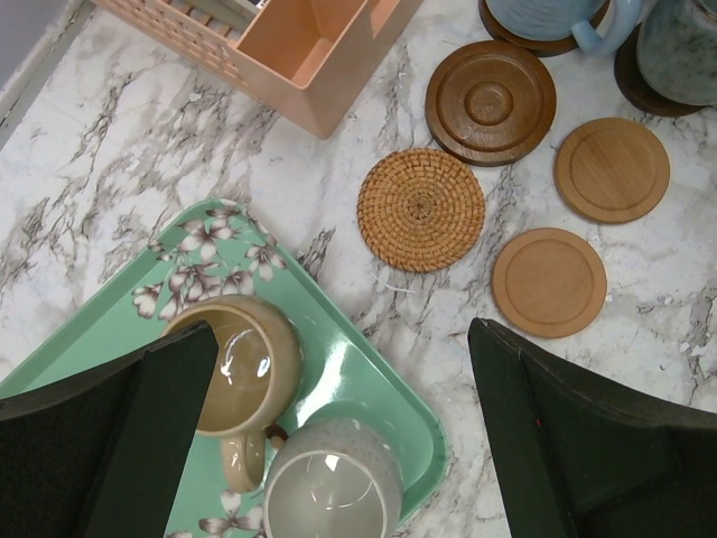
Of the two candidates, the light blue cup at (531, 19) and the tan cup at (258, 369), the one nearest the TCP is the tan cup.
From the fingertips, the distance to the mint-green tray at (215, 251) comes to 11 in.
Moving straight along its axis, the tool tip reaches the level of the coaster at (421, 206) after 8 in.
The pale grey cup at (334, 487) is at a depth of 14 in.
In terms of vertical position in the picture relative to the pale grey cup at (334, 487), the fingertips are further up.
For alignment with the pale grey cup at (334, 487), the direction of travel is left.
